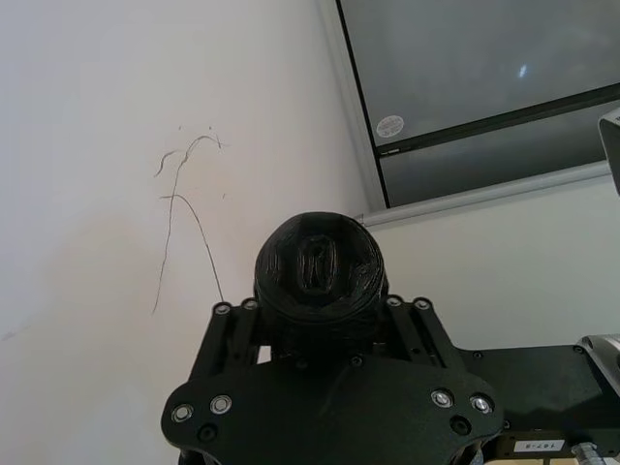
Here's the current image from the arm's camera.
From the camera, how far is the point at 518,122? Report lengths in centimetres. 94.9
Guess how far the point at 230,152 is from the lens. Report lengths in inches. 14.1
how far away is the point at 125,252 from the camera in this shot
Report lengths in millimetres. 227
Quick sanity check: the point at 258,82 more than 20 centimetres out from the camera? Yes
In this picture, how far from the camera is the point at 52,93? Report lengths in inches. 7.5
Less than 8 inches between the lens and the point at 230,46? No
